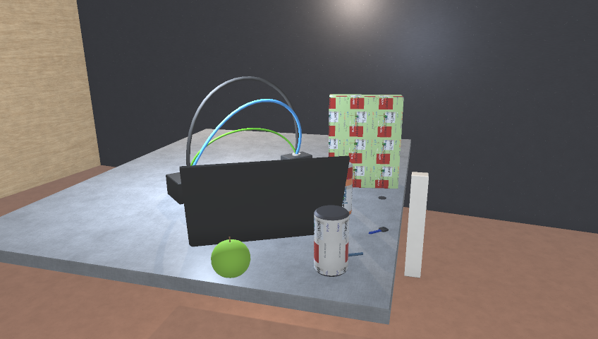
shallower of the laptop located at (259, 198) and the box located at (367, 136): the laptop
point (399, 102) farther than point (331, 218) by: 43.1 centimetres
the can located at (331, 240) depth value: 79.1 centimetres
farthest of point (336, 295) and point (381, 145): point (381, 145)
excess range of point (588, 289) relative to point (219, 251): 146.3 centimetres
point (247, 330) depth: 196.5 centimetres
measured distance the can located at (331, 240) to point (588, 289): 212.0 centimetres
